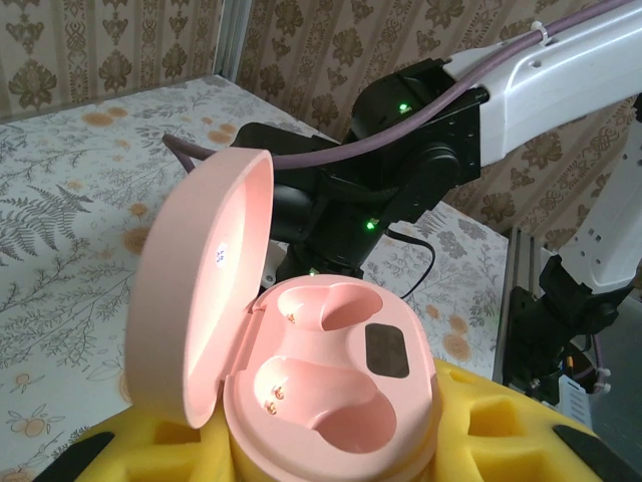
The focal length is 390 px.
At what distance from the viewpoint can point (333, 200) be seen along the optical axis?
262 millimetres

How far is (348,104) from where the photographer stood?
83.2 centimetres

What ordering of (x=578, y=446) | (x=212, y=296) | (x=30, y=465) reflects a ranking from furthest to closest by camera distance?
(x=30, y=465) > (x=212, y=296) > (x=578, y=446)

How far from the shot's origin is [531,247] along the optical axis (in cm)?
75.8

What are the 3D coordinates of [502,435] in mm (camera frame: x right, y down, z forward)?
(32, 34, 69)

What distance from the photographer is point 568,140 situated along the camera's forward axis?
68.8cm

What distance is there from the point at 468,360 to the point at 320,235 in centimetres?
31.4

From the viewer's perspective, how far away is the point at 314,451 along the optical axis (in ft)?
0.19

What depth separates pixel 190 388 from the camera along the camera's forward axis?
6.0 centimetres

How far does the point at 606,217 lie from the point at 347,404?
0.44 meters

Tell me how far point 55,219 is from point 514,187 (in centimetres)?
75.5

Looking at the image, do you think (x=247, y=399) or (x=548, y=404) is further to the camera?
(x=548, y=404)

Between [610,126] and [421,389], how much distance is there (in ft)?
2.54

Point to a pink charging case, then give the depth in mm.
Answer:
[335,403], 73 mm

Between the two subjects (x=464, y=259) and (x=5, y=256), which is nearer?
(x=5, y=256)

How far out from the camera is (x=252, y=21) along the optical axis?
2.746 ft

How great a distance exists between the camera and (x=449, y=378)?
0.253 ft

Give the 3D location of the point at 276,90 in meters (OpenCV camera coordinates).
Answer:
(-0.110, -0.344, 0.889)
